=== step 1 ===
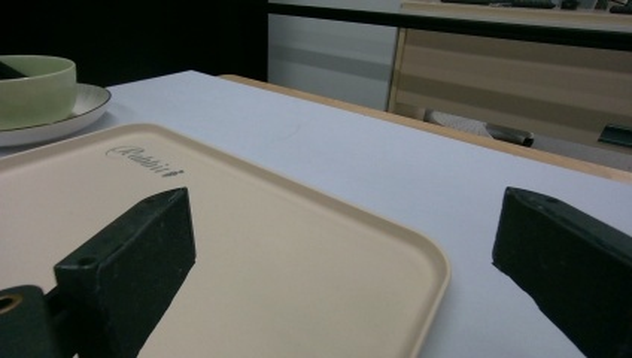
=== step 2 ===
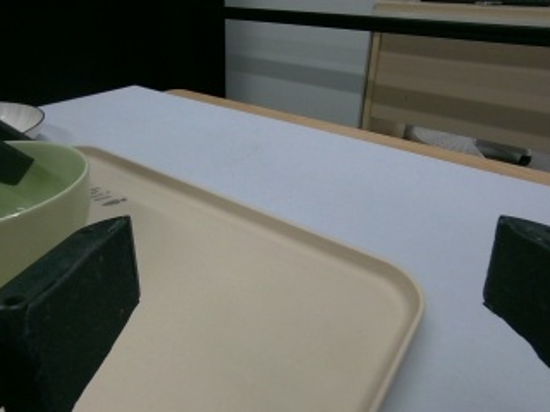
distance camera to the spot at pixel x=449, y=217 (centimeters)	31.0
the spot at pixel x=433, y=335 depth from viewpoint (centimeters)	20.3
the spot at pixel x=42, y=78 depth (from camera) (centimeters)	97.1
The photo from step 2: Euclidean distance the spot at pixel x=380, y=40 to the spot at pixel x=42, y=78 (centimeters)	109.2
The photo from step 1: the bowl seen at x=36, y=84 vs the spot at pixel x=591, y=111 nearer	bowl seen at x=36, y=84
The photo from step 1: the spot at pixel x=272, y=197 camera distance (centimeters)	28.2
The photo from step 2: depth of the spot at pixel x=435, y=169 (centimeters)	38.9
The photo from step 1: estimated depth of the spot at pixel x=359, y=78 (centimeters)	152.0
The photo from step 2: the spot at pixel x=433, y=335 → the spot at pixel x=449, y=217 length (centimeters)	13.7
